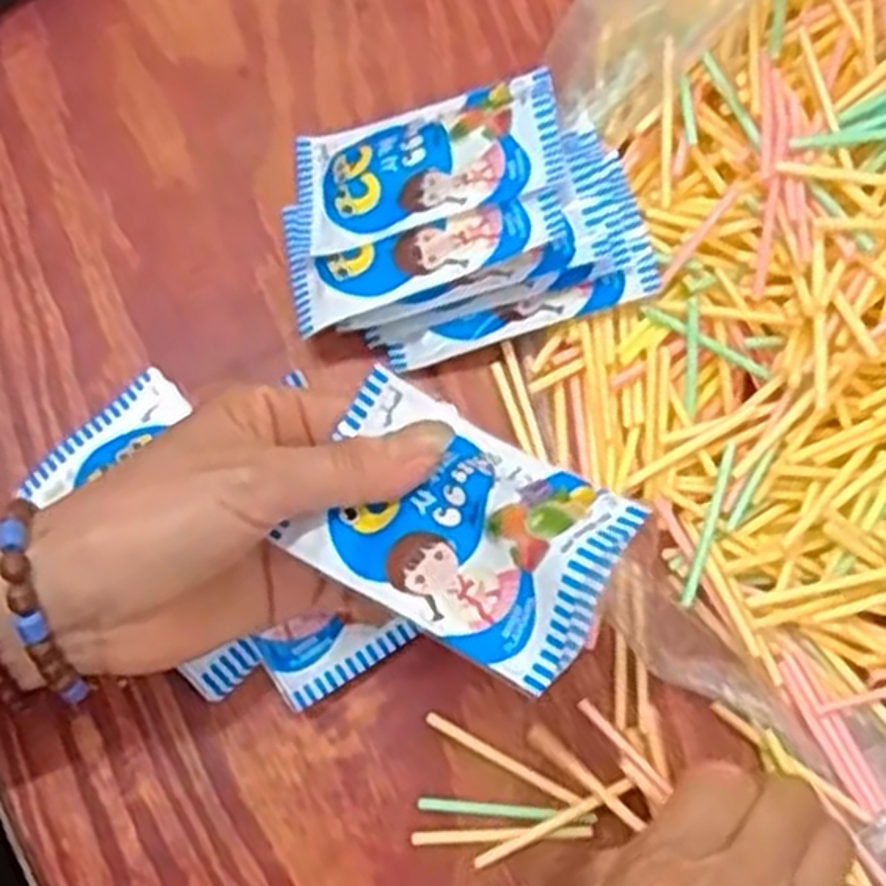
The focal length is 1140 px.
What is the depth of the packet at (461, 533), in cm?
33.3
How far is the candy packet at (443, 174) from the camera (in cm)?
43.4
